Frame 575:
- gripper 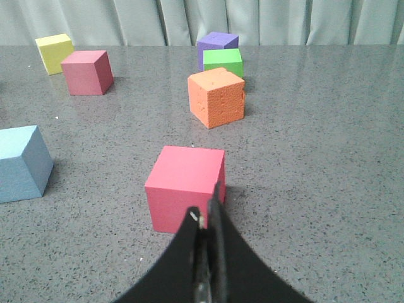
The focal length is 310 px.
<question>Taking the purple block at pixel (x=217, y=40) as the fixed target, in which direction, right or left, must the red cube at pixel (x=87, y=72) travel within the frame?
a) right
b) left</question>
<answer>a)</answer>
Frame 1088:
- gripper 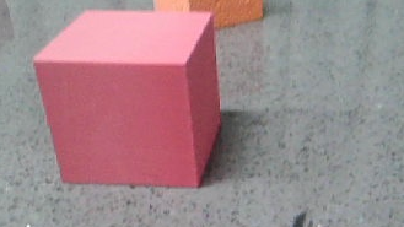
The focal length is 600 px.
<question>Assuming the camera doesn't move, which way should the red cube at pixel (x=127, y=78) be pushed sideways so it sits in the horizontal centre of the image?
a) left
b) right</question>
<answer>b)</answer>
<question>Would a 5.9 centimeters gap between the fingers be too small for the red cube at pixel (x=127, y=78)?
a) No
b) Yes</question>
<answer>b)</answer>
